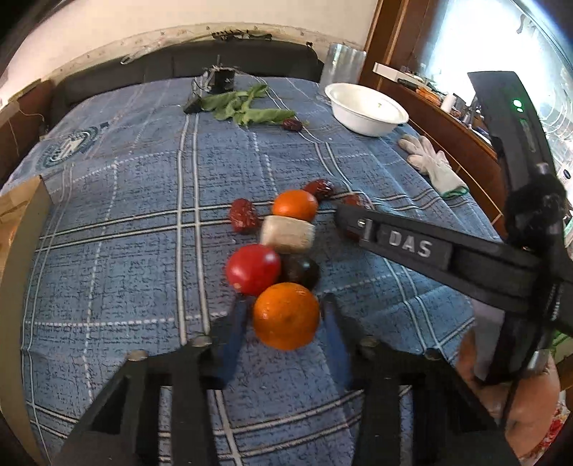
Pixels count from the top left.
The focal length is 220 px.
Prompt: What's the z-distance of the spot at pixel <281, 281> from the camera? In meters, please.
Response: 0.126 meters

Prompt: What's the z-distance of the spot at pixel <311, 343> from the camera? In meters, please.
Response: 0.119 meters

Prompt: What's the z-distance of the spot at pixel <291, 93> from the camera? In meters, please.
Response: 0.404 meters

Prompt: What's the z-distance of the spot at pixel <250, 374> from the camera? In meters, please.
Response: 0.103 meters

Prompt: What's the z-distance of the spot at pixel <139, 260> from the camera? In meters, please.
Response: 0.130 meters

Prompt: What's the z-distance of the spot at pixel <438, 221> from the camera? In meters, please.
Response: 0.216 meters

